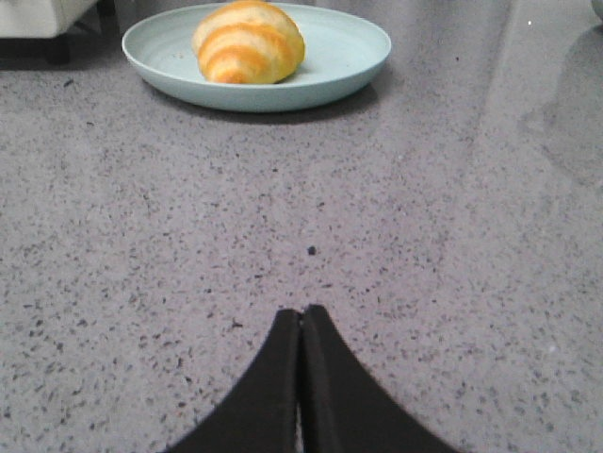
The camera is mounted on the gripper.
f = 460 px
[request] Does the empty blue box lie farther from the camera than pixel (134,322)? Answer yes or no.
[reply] can't see any empty blue box
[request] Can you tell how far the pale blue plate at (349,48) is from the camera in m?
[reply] approximately 0.394 m
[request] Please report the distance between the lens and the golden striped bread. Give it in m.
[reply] approximately 0.314 m
